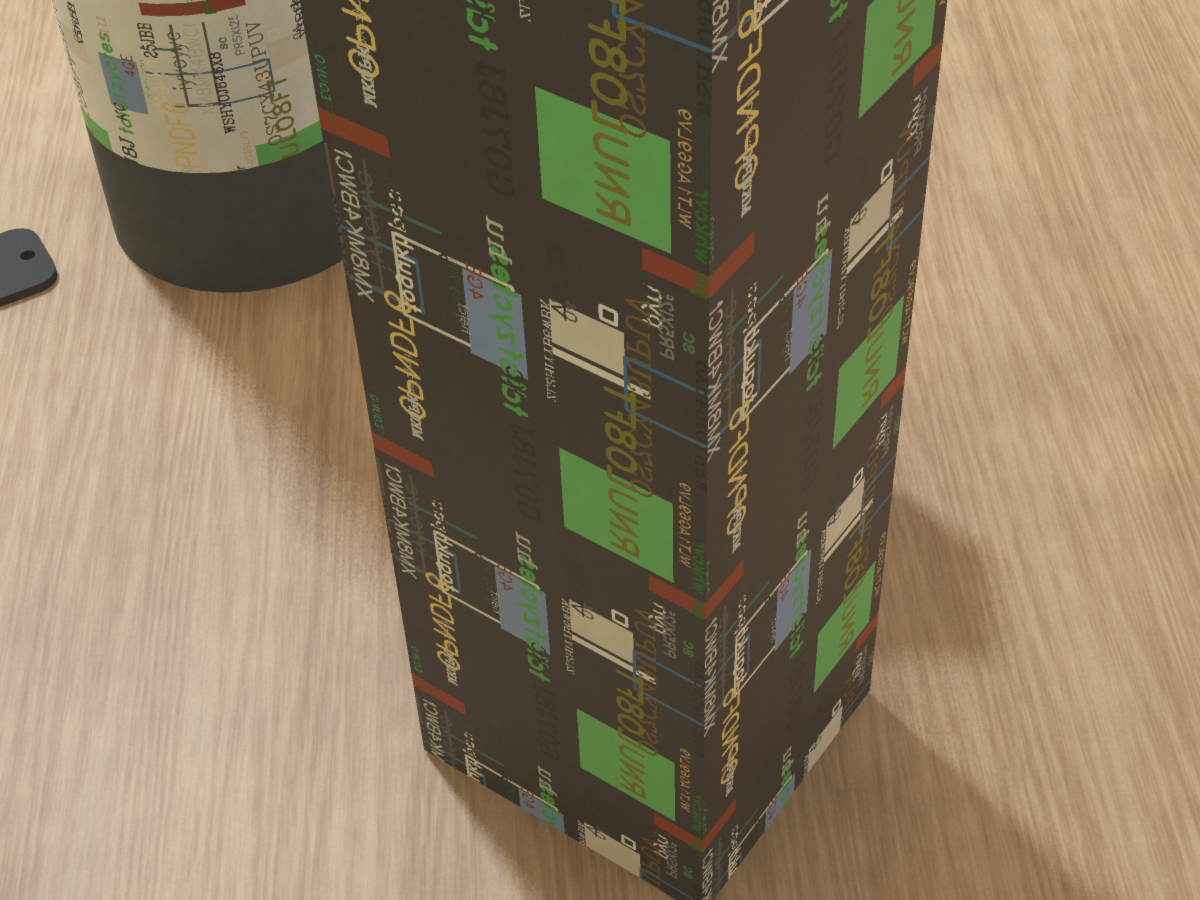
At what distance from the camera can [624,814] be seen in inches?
15.01

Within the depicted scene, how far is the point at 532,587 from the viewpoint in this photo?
348 millimetres

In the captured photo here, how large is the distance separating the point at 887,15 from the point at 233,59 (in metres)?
0.229

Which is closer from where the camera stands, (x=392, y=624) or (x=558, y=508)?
(x=558, y=508)

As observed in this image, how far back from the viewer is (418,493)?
0.351 metres

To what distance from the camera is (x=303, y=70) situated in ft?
1.581

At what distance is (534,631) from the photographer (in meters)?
0.357

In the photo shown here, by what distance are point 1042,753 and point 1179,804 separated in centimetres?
2.9

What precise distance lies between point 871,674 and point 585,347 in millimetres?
153

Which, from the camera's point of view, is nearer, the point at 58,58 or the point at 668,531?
the point at 668,531

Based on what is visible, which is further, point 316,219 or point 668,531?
point 316,219

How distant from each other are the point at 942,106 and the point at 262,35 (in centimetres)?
20.3

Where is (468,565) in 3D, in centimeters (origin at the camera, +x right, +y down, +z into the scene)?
(-2.4, 2.1, 35.7)

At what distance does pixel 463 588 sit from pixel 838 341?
0.289 feet

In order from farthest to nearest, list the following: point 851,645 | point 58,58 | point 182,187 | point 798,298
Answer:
point 58,58, point 182,187, point 851,645, point 798,298

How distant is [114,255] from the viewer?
53.3 centimetres

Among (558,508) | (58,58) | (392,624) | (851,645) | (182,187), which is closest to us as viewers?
(558,508)

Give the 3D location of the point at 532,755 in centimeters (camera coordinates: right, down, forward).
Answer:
(-1.3, 6.0, 38.9)

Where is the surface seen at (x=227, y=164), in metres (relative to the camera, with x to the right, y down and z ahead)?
(-0.092, -0.071, 0.490)

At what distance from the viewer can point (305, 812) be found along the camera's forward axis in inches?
16.09

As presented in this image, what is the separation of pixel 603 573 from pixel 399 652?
0.117 metres

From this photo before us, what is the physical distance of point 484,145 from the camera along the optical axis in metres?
0.278

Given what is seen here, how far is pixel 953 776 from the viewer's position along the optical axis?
410 mm
